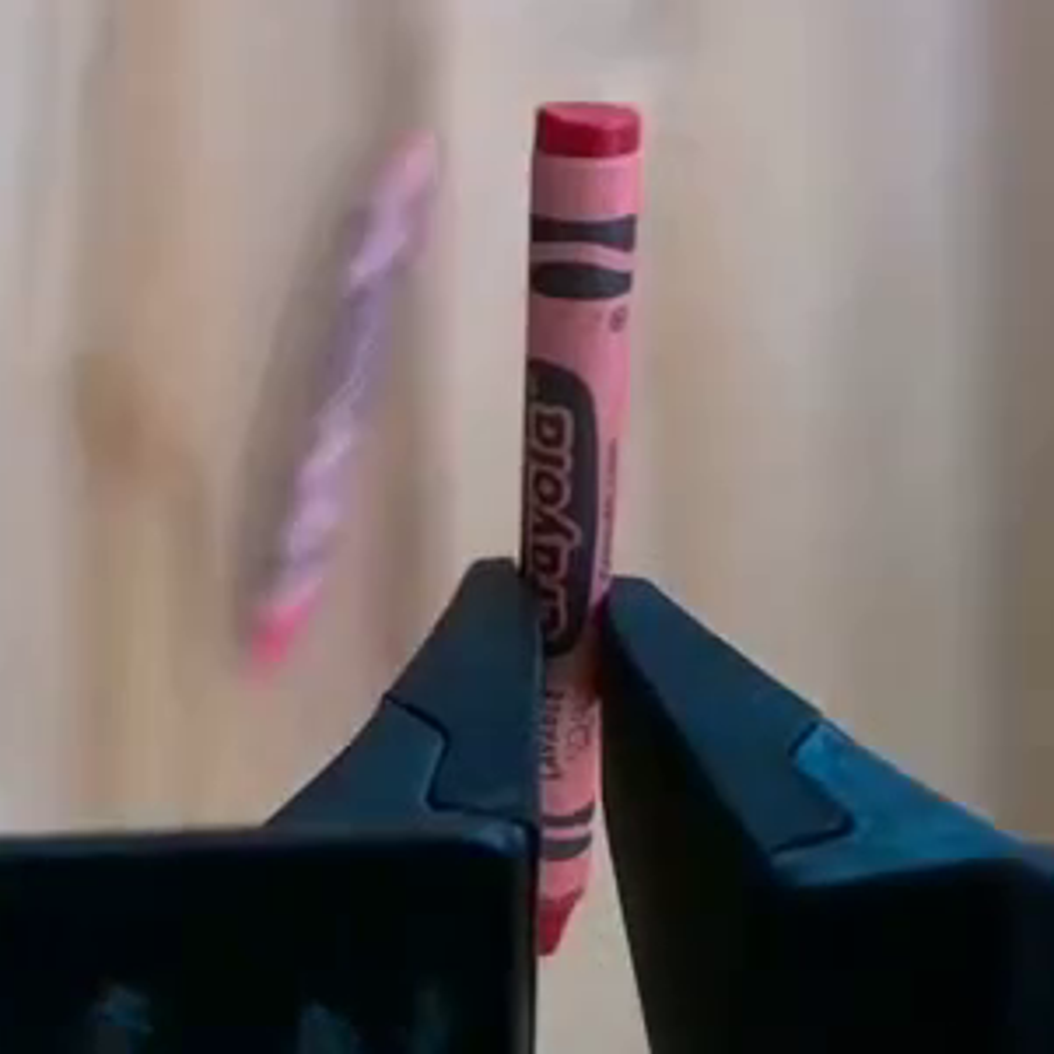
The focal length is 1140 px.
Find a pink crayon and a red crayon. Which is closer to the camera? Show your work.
Pink crayon: at (404, 190), depth ≈ 20.1 cm
Red crayon: at (583, 131), depth ≈ 8.3 cm
Comparison: 8.3 < 20.1
Closer: red crayon
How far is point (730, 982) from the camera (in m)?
0.064
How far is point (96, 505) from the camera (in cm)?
21.1
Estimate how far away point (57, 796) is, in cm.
21.3
